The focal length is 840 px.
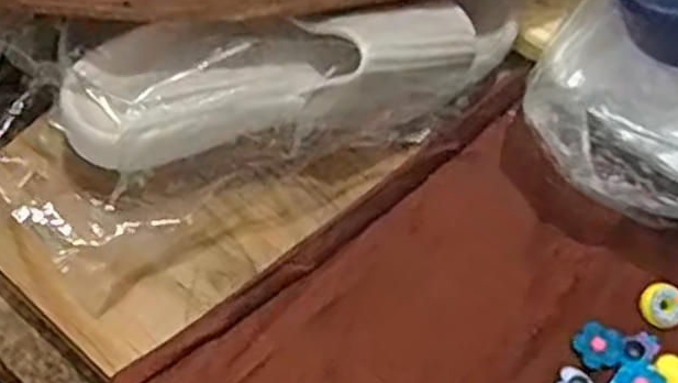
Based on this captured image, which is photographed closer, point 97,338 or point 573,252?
point 97,338

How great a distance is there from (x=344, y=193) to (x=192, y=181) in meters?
0.089

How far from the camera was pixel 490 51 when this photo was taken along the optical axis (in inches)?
19.55

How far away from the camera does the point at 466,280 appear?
1.606 ft

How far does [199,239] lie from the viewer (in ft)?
1.563

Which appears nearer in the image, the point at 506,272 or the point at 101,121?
the point at 101,121

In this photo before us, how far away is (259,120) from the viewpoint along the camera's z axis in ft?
1.472

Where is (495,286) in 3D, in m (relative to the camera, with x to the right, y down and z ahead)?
(0.089, 0.054, 0.490)

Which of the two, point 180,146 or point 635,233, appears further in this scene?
point 635,233

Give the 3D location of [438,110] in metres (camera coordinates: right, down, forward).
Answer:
(0.060, -0.049, 0.521)

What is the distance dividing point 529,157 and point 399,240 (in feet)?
0.332

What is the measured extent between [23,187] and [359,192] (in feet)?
0.632

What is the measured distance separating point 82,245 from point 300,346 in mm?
131

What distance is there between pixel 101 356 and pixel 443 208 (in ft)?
0.696

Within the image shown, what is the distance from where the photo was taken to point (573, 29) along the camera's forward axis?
1.615 ft

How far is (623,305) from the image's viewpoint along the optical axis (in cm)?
48.9

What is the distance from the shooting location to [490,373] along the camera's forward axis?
47.0cm

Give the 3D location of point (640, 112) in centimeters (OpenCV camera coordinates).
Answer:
(17.1, -4.5, 49.8)

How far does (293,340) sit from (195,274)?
0.067 m

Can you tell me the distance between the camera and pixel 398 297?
0.480 metres

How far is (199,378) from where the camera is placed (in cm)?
44.2
